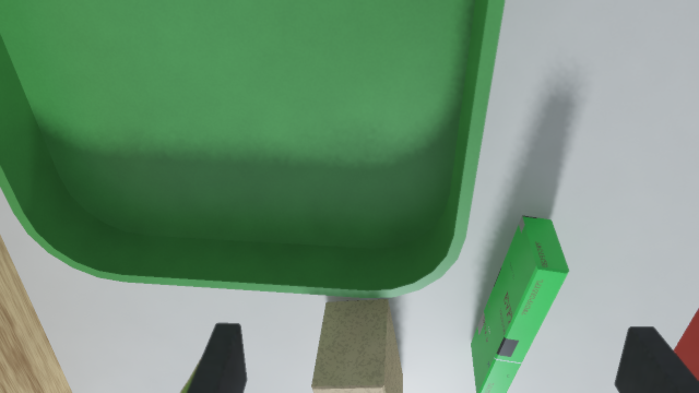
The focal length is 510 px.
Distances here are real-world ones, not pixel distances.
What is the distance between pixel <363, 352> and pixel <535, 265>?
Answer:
3.3 inches
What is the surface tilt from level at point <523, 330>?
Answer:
0°
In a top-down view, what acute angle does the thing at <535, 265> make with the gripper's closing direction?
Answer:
83°
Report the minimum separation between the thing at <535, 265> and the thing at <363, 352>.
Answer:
1.5 inches
